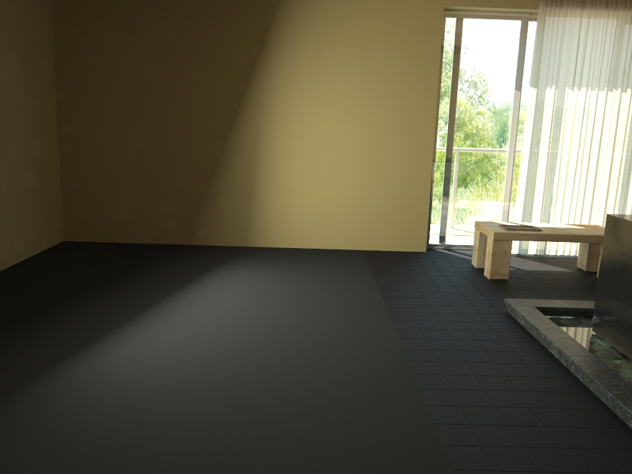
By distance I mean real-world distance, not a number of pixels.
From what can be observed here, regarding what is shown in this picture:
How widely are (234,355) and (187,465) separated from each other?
95cm

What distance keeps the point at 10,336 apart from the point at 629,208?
5357 mm

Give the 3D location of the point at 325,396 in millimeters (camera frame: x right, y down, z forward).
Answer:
(43, 761, 2482)

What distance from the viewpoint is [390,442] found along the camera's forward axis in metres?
2.14

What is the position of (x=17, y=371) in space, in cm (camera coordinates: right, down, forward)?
(-143, 68, 262)

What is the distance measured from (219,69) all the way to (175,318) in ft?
8.68

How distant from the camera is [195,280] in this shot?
13.8 ft

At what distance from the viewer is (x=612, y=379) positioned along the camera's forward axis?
257 centimetres

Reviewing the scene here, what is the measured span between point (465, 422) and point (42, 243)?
4126 millimetres

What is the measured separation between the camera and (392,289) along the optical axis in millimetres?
4158

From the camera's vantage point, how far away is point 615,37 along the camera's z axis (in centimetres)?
504

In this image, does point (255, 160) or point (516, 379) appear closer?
point (516, 379)

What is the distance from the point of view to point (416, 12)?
198 inches

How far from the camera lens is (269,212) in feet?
17.6

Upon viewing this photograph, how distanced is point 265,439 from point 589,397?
1533mm

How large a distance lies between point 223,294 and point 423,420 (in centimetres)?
198

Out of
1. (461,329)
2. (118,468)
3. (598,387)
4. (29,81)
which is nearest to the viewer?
(118,468)

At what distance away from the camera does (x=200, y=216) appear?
211 inches

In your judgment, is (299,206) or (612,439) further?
(299,206)

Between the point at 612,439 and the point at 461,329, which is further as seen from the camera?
the point at 461,329

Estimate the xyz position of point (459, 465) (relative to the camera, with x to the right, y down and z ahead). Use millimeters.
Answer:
(525, 868, 2004)

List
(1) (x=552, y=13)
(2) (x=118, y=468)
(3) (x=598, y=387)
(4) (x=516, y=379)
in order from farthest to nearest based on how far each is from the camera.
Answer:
(1) (x=552, y=13), (4) (x=516, y=379), (3) (x=598, y=387), (2) (x=118, y=468)

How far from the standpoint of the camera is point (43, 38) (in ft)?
15.9
